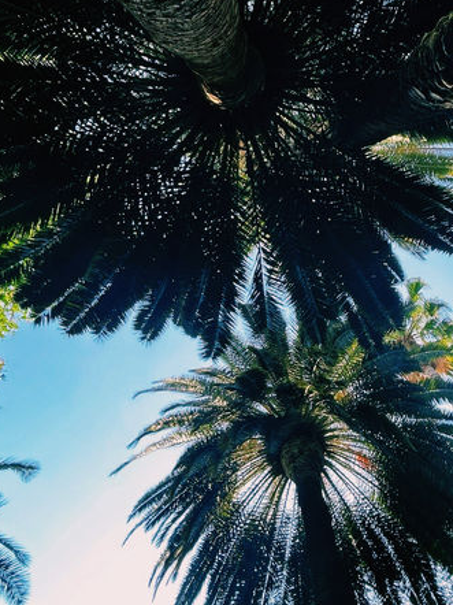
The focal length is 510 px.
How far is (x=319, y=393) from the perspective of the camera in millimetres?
10427

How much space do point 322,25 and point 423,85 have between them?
5.95 feet

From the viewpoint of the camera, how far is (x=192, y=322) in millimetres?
6451

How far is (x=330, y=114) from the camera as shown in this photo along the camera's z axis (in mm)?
5203

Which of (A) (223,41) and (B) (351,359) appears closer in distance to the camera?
(A) (223,41)

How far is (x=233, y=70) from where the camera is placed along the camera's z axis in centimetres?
362

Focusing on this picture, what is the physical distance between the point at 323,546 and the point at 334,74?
755 cm

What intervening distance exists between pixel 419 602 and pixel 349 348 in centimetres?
438

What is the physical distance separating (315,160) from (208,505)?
7623 mm

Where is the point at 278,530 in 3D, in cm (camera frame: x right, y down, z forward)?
(115, 454, 1123)

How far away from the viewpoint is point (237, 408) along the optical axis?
35.6 ft

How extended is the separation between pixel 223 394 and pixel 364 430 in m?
2.81

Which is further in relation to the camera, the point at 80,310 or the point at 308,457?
the point at 308,457

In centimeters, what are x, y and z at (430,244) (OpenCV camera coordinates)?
(254, -73, 606)

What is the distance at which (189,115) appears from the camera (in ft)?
16.9

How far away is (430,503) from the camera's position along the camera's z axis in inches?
359

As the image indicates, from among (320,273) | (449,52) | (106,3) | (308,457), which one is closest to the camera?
(449,52)

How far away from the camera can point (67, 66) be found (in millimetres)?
4690

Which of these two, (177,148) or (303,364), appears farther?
(303,364)

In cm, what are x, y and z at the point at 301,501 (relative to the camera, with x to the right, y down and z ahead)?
(143, 351, 981)

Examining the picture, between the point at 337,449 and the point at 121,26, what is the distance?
8954mm

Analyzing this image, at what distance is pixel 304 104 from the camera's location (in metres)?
5.23

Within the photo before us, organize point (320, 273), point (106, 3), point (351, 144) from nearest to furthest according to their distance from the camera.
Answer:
point (106, 3)
point (351, 144)
point (320, 273)
